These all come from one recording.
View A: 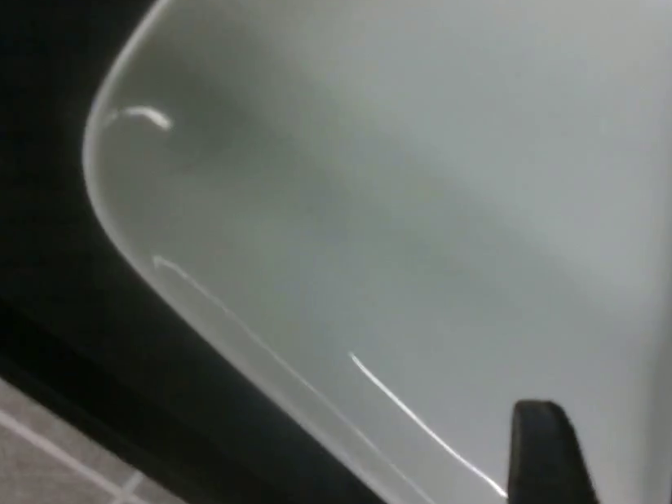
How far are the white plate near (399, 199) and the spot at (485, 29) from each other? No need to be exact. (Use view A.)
around 0.05m

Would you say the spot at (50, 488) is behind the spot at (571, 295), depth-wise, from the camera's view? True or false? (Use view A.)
true

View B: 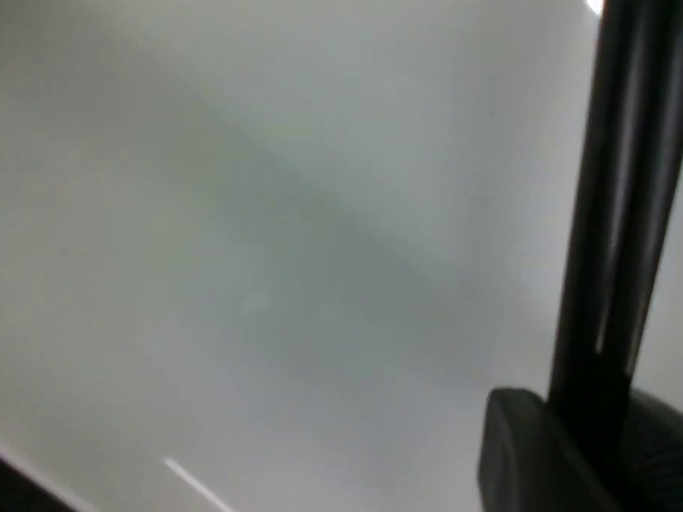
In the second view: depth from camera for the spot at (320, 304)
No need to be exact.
around 0.14m

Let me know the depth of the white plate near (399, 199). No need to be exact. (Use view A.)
around 0.19m

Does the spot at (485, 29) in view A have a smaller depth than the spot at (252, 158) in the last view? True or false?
false

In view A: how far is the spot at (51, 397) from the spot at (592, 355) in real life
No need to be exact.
around 0.15m

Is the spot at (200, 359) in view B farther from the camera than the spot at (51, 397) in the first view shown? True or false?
false

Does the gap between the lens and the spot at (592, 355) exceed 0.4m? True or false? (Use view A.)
false

